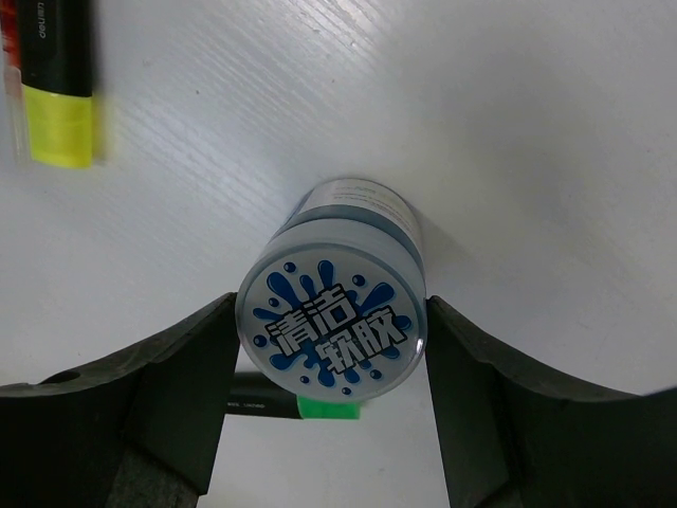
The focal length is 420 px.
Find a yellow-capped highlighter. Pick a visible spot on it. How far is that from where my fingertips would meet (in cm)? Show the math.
Where the fingertips would meet: at (331, 304), depth ≈ 14.9 cm
Yellow-capped highlighter: at (55, 37), depth ≈ 16.0 cm
Ahead = object depth − fingertip depth = 16.0 − 14.9 = 1.1 cm
Right of the fingertips ≈ -10.8 cm
Down from the fingertips ≈ -10.2 cm
Straight-line distance = √(ahead² + right² + down²) = √(1.1² + (-10.8)² + (-10.2)²) = 14.9 cm
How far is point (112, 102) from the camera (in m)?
0.183
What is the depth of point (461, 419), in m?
0.095
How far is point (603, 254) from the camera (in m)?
0.186
